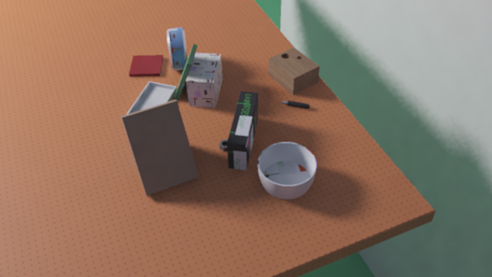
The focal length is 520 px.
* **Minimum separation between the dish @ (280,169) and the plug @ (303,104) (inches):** 5 in
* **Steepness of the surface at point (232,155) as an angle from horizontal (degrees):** 90°
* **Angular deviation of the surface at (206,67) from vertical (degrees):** 90°
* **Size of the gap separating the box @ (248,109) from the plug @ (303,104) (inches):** 2 in
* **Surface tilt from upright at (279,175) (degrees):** 90°
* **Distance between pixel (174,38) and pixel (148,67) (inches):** 4 in
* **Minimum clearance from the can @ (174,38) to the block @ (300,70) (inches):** 6 in
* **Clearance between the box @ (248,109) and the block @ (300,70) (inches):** 4 in
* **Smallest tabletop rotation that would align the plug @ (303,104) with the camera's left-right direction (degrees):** 16°
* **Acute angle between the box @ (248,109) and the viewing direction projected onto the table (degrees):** 11°
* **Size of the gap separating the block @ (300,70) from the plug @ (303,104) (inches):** 1 in
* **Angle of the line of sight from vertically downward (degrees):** 44°
